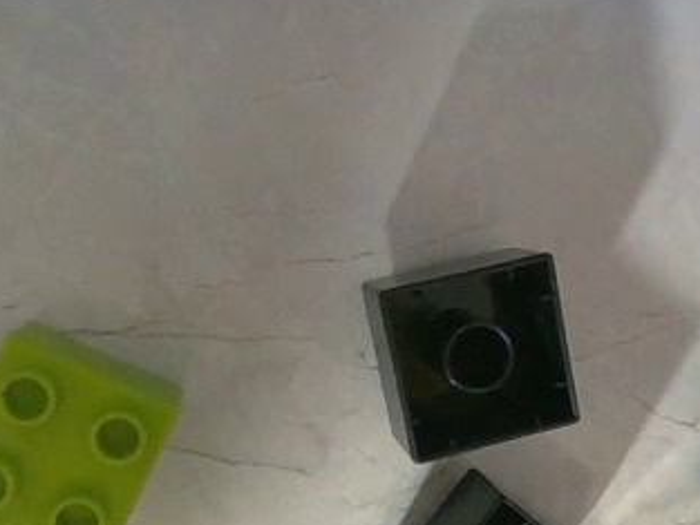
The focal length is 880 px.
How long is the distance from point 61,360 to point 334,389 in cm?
5.3

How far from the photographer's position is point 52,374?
0.15m

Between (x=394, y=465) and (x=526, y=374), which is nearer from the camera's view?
(x=526, y=374)

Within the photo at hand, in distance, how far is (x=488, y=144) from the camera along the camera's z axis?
174mm

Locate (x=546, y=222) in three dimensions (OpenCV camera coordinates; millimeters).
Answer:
(40, -8, 177)

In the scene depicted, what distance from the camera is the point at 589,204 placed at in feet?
0.58

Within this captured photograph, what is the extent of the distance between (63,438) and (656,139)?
0.13 metres

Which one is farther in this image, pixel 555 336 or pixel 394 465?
pixel 394 465

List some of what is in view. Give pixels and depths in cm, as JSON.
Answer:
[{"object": "lime brick", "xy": [27, 494], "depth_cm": 14.5}]

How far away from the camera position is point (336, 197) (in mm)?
170

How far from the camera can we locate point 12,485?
14.2 centimetres

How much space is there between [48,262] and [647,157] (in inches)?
4.70

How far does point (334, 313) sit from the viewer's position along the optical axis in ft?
0.56

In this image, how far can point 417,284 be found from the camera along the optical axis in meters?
0.15

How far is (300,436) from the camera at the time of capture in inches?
6.77

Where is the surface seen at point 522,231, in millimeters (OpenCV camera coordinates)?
(34, -6, 176)

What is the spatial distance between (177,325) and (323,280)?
0.03 meters
